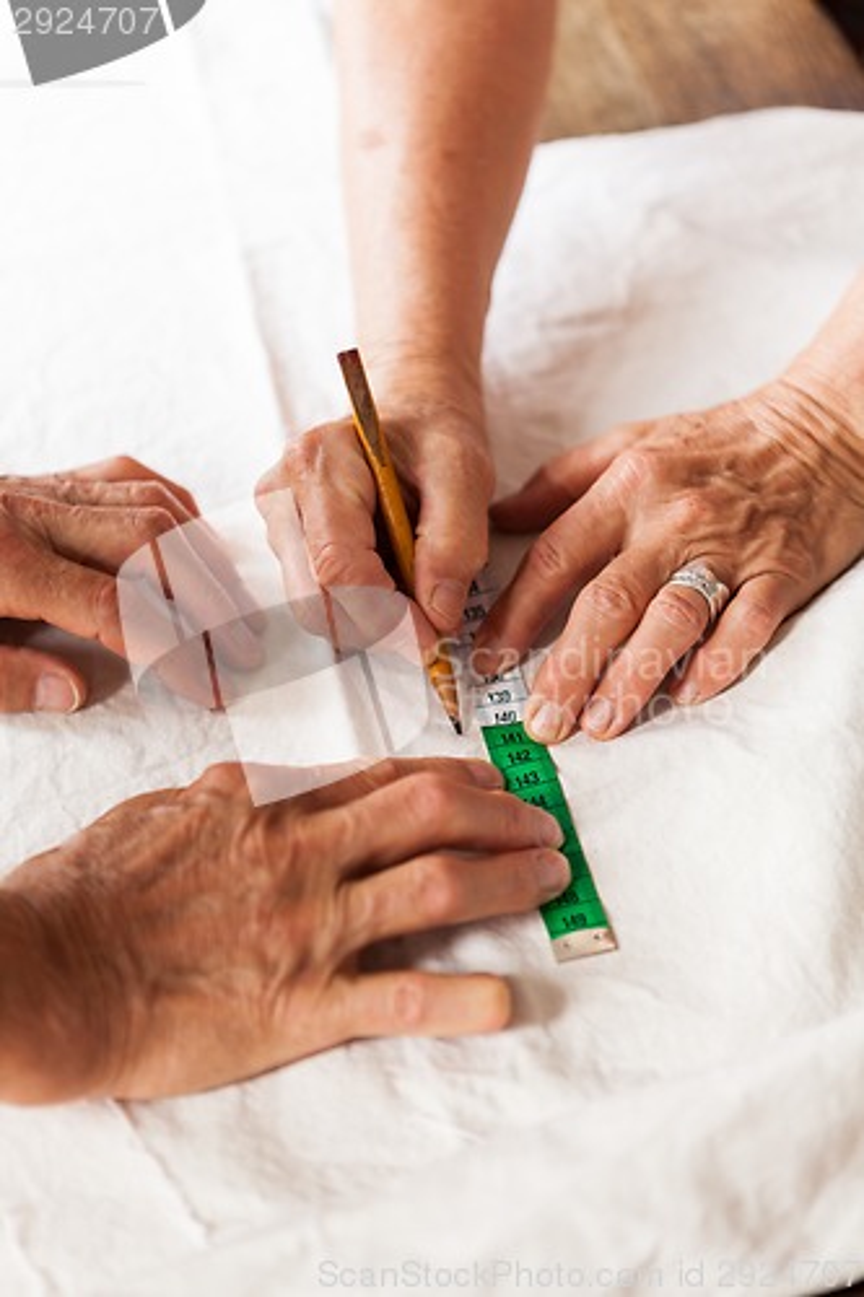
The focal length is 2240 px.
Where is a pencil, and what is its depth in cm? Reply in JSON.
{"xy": [395, 512], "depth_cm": 74.9}
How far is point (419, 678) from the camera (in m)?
0.761
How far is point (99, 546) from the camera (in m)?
0.763
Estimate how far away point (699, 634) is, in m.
0.751
